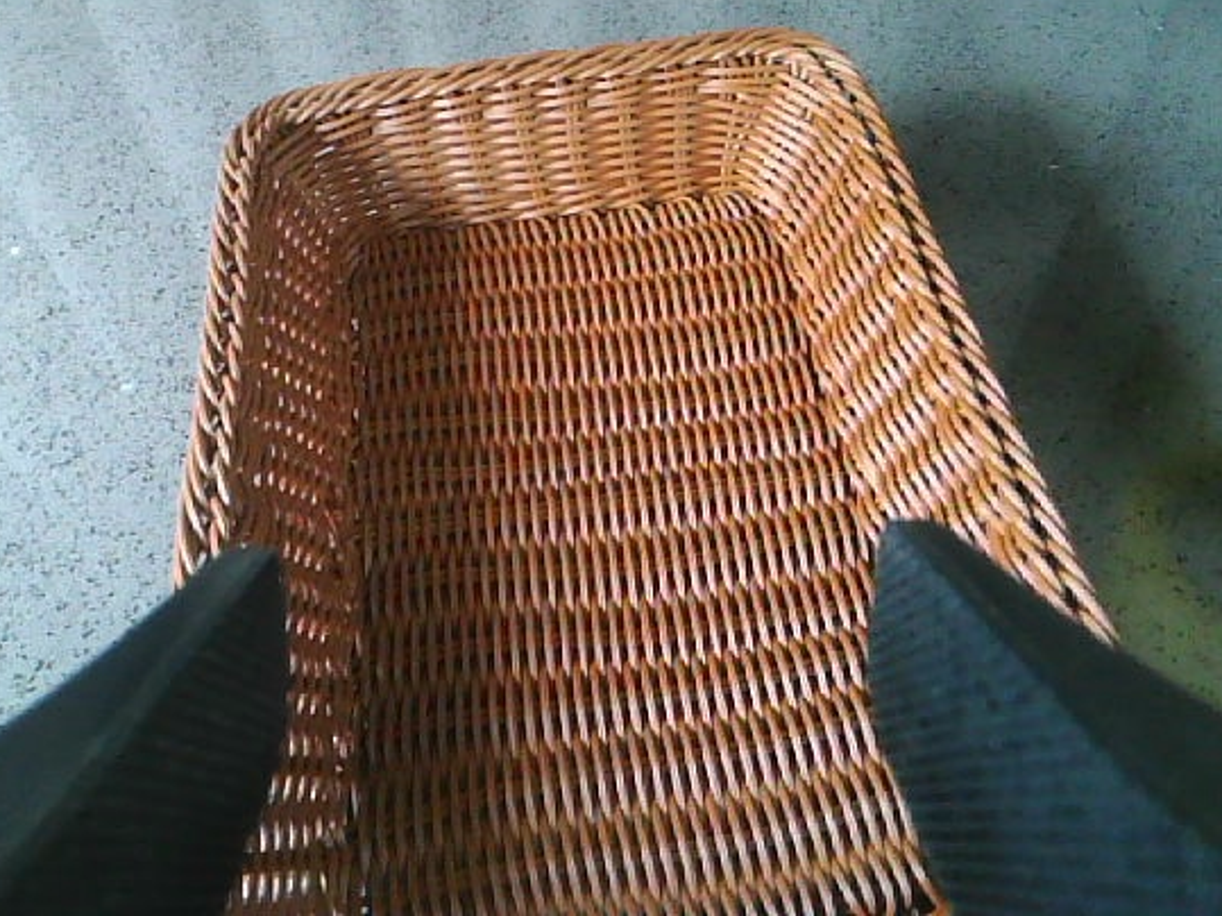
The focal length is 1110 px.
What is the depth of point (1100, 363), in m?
0.421
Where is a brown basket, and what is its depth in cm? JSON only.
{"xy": [592, 348], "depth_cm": 41.9}
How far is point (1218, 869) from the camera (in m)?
0.063
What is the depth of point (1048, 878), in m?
0.080
